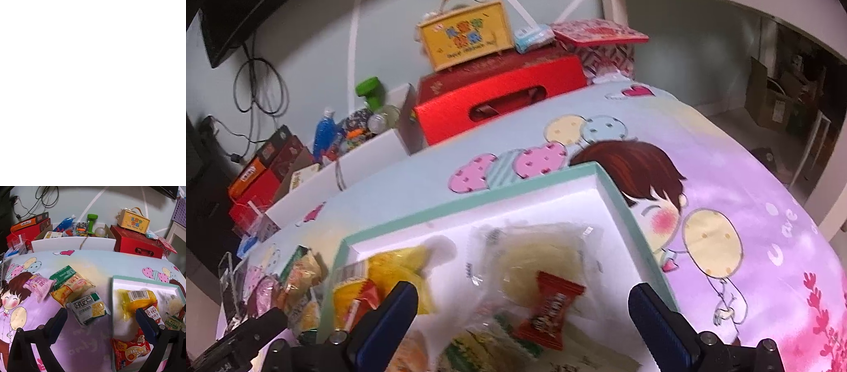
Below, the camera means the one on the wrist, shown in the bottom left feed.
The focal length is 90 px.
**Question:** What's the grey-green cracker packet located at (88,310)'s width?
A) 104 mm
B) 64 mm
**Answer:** B

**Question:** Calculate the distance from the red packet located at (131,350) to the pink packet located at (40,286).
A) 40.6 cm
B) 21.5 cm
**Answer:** B

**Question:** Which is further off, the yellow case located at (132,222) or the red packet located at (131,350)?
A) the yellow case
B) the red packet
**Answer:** A

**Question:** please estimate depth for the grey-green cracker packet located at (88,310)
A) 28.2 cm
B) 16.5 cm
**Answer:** B

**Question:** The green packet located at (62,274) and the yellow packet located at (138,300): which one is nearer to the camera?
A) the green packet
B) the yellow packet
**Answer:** B

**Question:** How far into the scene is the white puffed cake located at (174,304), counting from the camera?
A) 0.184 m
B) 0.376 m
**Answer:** A

